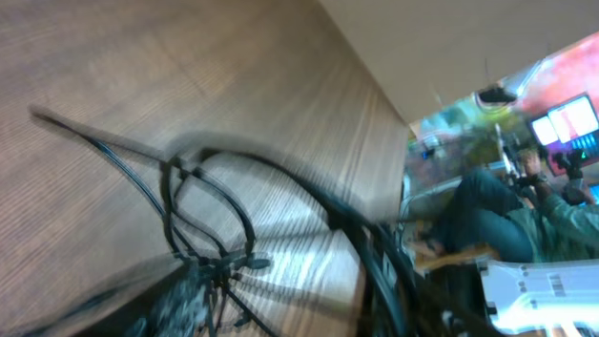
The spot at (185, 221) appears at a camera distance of 302 millimetres.
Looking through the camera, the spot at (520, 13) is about 595 millimetres away.
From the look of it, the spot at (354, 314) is 430 millimetres from the camera.
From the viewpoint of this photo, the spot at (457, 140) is 2386 millimetres away.
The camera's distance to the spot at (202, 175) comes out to 333 millimetres.
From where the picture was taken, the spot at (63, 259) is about 226 millimetres away.
